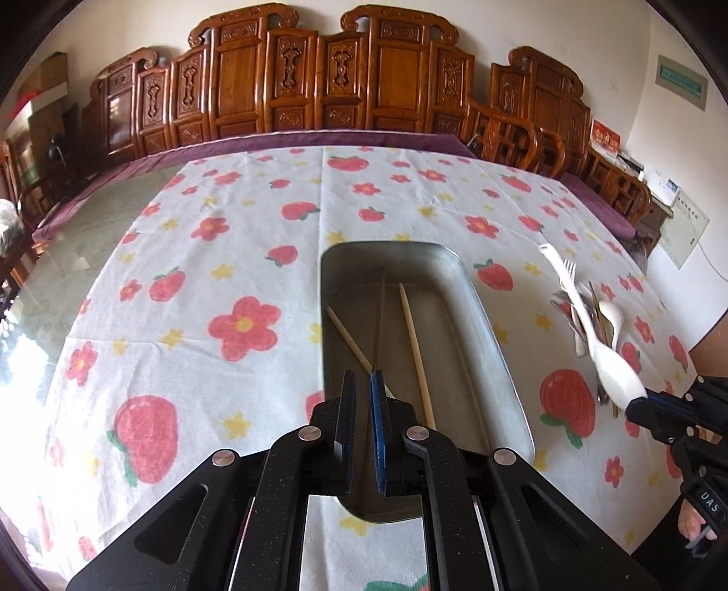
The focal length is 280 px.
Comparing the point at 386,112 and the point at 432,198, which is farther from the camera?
the point at 386,112

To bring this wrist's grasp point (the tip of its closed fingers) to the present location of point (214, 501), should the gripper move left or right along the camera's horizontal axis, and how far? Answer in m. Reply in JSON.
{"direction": "left", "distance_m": 0.035}

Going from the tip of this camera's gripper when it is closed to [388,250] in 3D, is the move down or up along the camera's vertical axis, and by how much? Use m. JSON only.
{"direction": "up", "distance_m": 0.087}

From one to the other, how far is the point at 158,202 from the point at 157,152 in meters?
1.029

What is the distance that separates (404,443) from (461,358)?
6.82 inches

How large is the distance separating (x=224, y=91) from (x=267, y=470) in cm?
140.0

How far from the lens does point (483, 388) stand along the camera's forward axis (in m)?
0.197

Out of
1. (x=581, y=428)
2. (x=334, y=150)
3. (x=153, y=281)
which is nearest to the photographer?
(x=581, y=428)

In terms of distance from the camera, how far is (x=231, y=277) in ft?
0.899

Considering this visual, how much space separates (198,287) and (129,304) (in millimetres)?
97

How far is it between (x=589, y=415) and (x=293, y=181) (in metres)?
0.522

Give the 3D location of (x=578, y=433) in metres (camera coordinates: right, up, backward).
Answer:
(0.201, -0.116, -0.185)

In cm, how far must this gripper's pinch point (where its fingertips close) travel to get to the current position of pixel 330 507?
10.2

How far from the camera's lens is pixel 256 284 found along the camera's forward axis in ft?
0.886

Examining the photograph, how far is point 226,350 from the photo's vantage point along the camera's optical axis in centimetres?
22.1

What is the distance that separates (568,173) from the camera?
1.081 metres

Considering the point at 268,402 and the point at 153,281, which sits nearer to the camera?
the point at 268,402

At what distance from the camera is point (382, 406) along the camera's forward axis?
9.2 centimetres

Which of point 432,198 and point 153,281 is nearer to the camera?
point 153,281

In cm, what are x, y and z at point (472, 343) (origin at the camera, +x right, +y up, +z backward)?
(8.9, -2.8, -21.5)

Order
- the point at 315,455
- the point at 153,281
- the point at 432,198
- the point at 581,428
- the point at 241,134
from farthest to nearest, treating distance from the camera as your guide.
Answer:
1. the point at 241,134
2. the point at 432,198
3. the point at 153,281
4. the point at 581,428
5. the point at 315,455

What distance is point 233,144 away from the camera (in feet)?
2.883

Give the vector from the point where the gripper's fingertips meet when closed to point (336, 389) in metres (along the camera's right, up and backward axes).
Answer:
(-0.020, -0.027, -0.076)

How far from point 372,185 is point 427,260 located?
0.235 m

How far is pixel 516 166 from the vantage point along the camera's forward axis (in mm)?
756

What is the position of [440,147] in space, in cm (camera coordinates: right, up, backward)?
(29.8, 62.8, -92.6)

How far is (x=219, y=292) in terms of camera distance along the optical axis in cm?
26.0
